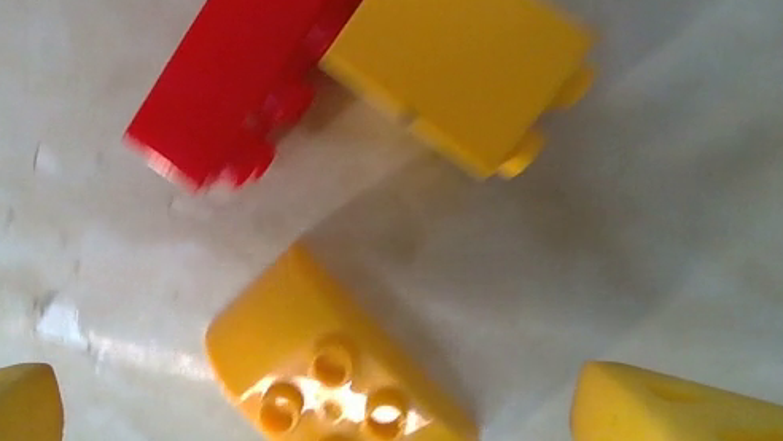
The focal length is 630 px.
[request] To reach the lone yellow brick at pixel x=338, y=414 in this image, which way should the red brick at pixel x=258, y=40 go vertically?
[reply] Down
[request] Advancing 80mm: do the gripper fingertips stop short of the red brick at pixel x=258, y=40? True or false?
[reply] False
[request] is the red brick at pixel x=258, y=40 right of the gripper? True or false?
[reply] False
